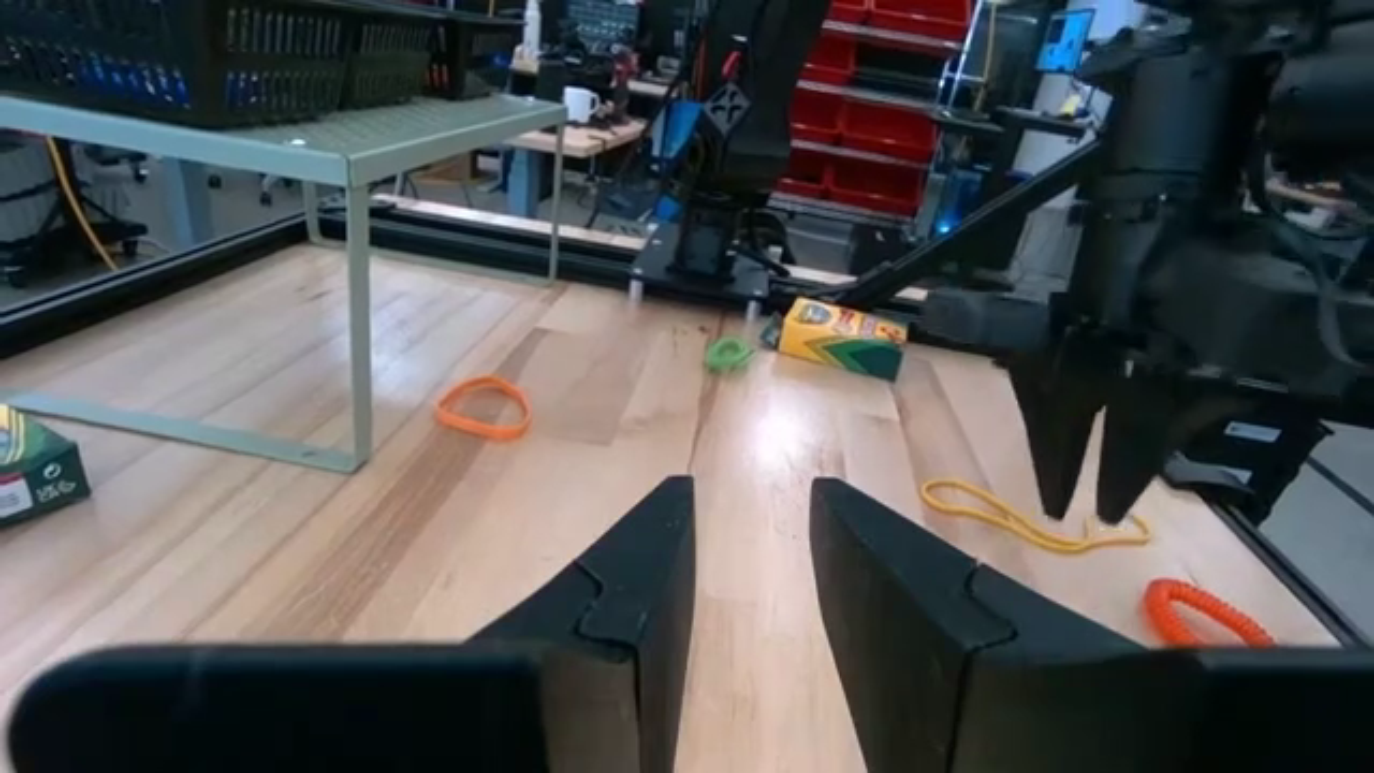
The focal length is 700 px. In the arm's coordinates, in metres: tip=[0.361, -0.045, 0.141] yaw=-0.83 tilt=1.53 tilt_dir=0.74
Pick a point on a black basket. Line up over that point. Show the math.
Black basket: pixel (202, 63)
Going straight down, the gripper lands: below the picture
Offset right in the picture ≈ -0.208 m
Offset up in the picture ≈ 0.197 m
Picture right, in the arm's axes = (cos(yaw), sin(yaw)) = (cos(-0.83), sin(-0.83)) = (0.675, -0.738)
Picture up, in the arm's axes = (-sin(yaw), cos(yaw)) = (0.738, 0.675)
Move = offset right * picture right + offset up * picture up = -0.208 * (0.675, -0.738) + 0.197 * (0.738, 0.675) = (0.005, 0.286) m
Goal = tip + move = (0.361, -0.045) + (0.005, 0.286) = (0.366, 0.241) m
Length of the move = sqrt(0.005^2 + 0.286^2) = 0.286 m
Already lined up (within 0.02 m)? 0.286 >= 0.02, so no
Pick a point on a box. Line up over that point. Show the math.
Box: pixel (46, 484)
Going straight down, the gripper lands: below the picture
Offset right in the picture ≈ -0.262 m
Offset up in the picture ≈ 0.151 m
Picture right, in the arm's axes = (cos(yaw), sin(yaw)) = (cos(-0.83), sin(-0.83)) = (0.675, -0.738)
Picture up, in the arm's axes = (-sin(yaw), cos(yaw)) = (0.738, 0.675)
Move = offset right * picture right + offset up * picture up = -0.262 * (0.675, -0.738) + 0.151 * (0.738, 0.675) = (-0.065, 0.295) m
Goal = tip + move = (0.361, -0.045) + (-0.065, 0.295) = (0.296, 0.250) m
Length of the move = sqrt((-0.065)^2 + 0.295^2) = 0.302 m
Already lined up (within 0.02 m)? 0.302 >= 0.02, so no
